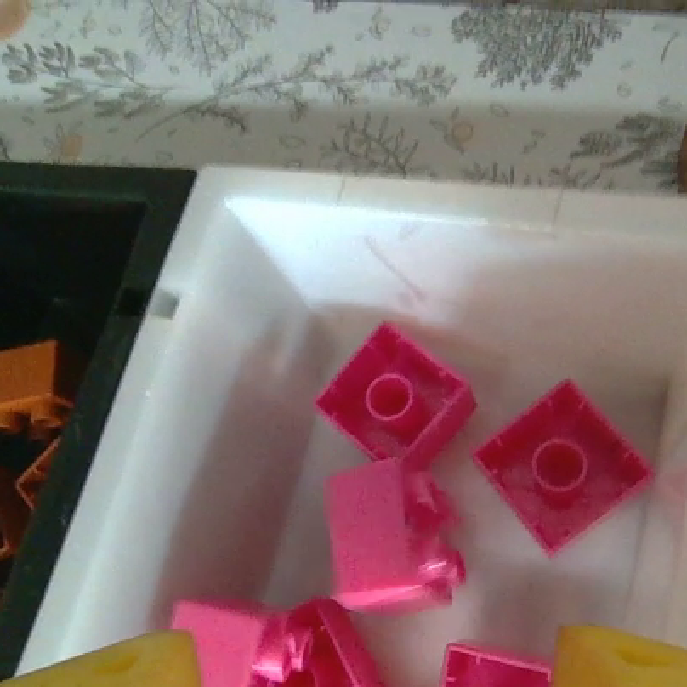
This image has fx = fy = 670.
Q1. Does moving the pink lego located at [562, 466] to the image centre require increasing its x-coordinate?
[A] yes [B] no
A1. B

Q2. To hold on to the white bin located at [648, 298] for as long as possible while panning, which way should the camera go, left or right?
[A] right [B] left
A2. A

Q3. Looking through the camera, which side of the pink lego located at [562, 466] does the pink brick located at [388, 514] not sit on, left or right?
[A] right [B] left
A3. A

